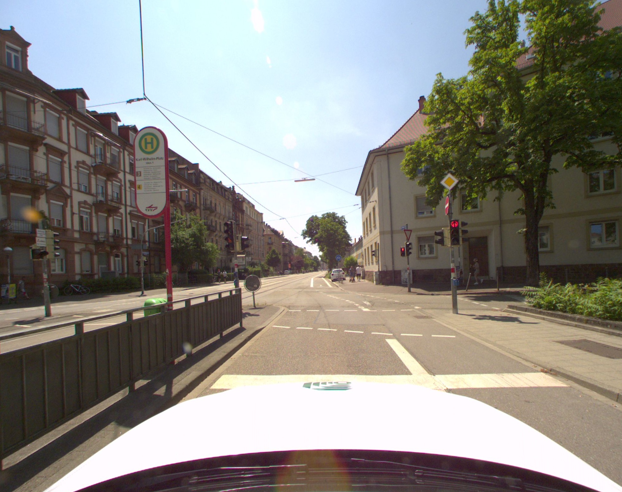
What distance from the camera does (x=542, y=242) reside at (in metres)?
18.4

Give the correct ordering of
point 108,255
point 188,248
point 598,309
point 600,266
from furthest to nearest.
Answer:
point 188,248 → point 108,255 → point 600,266 → point 598,309

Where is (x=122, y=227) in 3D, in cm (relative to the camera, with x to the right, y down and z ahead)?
(-2012, -189, 3310)

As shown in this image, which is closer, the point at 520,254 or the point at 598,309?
the point at 598,309

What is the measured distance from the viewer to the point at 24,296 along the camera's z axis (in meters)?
21.7

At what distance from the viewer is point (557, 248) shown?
17513 millimetres

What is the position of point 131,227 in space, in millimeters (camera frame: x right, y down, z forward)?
(-19889, -1891, 34156)

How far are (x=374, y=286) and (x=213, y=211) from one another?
4074cm

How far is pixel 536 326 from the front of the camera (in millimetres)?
6728

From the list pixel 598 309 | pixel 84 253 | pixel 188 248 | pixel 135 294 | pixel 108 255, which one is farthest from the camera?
pixel 188 248

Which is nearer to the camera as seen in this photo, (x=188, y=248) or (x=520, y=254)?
(x=520, y=254)

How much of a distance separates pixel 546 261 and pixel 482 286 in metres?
4.70

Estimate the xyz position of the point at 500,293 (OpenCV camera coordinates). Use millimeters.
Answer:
(9617, 2410, 14566)

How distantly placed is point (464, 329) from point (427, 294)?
9.80m

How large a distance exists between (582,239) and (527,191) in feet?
17.3

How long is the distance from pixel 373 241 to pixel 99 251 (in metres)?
26.2

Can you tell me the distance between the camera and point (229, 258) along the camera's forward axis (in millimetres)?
64190

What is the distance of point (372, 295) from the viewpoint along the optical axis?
54.9ft

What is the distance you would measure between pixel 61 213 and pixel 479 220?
32687mm

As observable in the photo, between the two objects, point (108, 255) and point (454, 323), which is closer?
point (454, 323)

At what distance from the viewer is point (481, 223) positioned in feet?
65.6

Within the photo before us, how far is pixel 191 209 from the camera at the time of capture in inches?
1925

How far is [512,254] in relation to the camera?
18.9 metres
